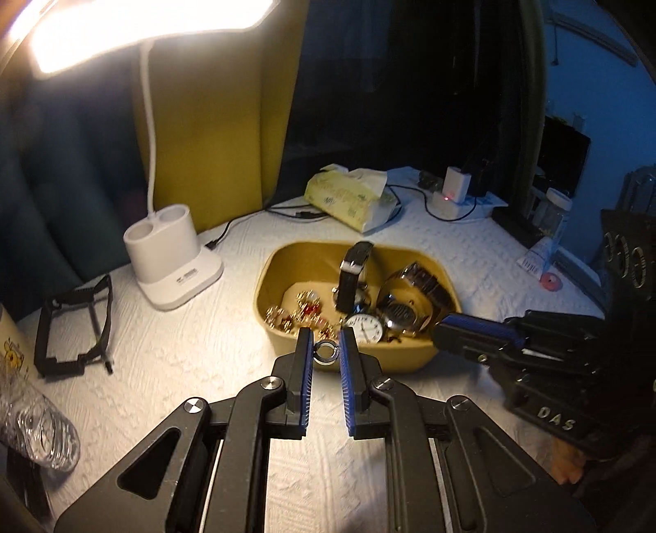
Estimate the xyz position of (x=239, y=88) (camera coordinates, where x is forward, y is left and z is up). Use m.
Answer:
(0.242, 0.106, 0.222)

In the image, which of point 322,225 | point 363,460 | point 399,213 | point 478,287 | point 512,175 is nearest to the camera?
point 363,460

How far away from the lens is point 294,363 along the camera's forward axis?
0.09 metres

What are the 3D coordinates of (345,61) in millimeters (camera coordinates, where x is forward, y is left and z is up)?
(416, -45, 454)

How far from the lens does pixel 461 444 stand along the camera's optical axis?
49 mm

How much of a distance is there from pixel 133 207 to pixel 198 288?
165 millimetres

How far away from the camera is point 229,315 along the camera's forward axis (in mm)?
240

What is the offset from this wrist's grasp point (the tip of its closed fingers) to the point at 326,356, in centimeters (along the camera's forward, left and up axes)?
(-0.6, -0.1, -1.1)

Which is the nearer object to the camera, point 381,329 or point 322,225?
point 381,329

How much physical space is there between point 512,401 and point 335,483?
0.12 m

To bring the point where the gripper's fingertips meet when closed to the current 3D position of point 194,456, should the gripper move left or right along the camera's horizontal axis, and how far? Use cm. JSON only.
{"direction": "left", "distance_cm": 3.4}

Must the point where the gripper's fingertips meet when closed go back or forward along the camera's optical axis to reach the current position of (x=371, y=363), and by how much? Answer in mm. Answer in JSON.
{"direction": "back", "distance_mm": 35}

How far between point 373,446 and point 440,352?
110mm

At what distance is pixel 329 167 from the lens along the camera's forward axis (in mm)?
372

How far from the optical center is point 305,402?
0.244 ft

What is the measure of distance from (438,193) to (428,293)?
1.098ft

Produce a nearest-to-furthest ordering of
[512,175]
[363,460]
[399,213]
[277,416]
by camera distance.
[277,416]
[363,460]
[399,213]
[512,175]

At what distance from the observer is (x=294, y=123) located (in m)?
0.41

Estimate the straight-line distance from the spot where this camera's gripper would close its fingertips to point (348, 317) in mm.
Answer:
99

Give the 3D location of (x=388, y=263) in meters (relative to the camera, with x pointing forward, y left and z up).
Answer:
(0.255, -0.066, 0.004)

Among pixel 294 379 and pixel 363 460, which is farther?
pixel 363 460

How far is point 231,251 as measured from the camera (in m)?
0.32

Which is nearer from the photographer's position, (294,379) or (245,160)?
(294,379)

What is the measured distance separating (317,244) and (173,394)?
0.20m

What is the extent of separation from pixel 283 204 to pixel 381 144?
1.140ft

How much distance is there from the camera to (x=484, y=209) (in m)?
0.42

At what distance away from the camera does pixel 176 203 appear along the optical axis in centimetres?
30.0
